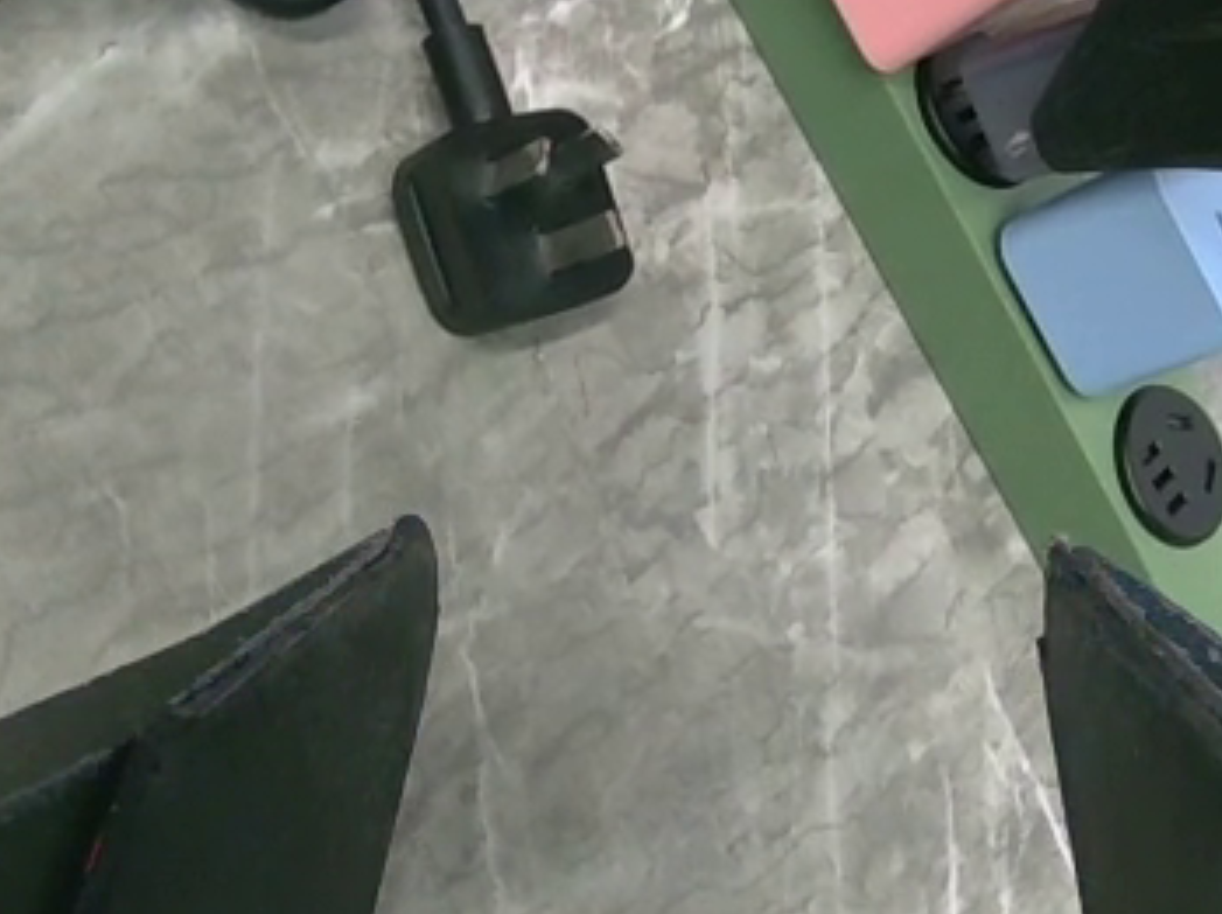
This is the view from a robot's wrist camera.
Which way should the camera pan to push the blue charger further from the centre of the view, left or right?

left

If the image is given a quarter turn clockwise, would the black plug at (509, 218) end up below or above the blue charger?

above

